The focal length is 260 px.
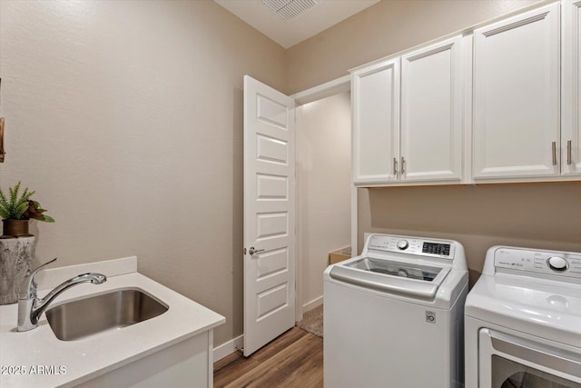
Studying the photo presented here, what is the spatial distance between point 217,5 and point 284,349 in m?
2.96

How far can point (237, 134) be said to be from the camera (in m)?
2.31

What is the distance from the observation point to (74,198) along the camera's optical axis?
4.78ft

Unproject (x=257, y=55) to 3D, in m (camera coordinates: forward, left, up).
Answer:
(2.53, 0.32, 1.32)

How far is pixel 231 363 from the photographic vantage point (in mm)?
2107

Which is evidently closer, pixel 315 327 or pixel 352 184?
pixel 352 184

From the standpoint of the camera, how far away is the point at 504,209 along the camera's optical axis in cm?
161

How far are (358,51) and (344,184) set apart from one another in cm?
183

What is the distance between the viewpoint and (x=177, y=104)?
191 centimetres

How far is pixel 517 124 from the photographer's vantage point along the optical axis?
1347 millimetres

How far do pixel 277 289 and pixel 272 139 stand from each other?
139 cm

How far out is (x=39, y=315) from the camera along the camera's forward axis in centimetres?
95

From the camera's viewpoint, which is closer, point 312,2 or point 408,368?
point 408,368

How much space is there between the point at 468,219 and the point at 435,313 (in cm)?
80

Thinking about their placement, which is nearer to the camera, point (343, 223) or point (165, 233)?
point (165, 233)

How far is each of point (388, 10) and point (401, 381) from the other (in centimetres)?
253

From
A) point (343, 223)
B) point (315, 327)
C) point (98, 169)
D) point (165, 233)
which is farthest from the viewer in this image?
point (343, 223)

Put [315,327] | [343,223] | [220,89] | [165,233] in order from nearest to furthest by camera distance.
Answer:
1. [165,233]
2. [220,89]
3. [315,327]
4. [343,223]

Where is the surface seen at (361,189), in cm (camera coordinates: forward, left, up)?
(228, -61, 4)

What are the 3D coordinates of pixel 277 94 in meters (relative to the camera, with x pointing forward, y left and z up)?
(2.48, 0.12, 0.93)

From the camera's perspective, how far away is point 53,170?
1392mm

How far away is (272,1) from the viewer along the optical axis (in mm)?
2143

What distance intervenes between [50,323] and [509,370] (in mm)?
1940
